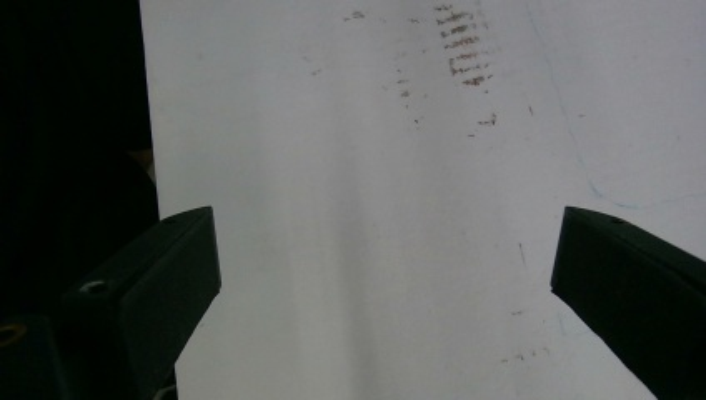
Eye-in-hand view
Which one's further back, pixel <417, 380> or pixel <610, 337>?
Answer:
pixel <417, 380>
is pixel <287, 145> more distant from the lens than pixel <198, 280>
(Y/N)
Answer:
Y
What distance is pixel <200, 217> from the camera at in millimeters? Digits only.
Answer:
87
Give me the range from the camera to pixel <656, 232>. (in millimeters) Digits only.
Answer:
253
